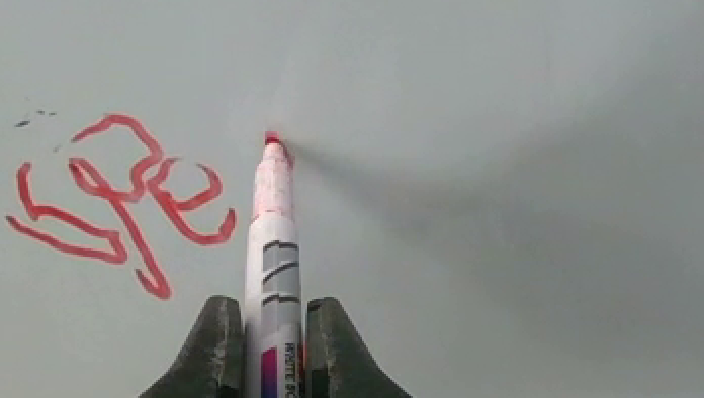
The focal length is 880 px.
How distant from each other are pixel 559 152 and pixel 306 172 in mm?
56

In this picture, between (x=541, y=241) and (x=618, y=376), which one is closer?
(x=541, y=241)

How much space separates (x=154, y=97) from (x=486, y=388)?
11.8 cm

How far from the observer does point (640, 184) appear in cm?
20.0

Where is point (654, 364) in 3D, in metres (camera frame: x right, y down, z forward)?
(0.077, 0.043, 0.231)

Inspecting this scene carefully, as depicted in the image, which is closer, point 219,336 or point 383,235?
point 219,336

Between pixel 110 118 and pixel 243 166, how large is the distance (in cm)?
3.2

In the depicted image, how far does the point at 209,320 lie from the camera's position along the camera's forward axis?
0.143 m

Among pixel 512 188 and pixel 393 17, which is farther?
pixel 512 188

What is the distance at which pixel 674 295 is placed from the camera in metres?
0.218

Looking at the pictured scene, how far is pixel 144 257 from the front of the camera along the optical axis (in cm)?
21.7

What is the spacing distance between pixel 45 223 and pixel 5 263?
19 millimetres

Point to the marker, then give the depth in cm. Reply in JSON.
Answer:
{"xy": [272, 243], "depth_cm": 15.4}

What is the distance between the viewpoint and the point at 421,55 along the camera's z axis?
0.184m

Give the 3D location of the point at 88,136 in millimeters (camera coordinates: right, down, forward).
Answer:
(-61, -14, 198)

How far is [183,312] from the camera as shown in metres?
0.226

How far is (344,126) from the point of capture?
7.64 inches

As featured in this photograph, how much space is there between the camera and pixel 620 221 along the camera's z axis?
0.675ft
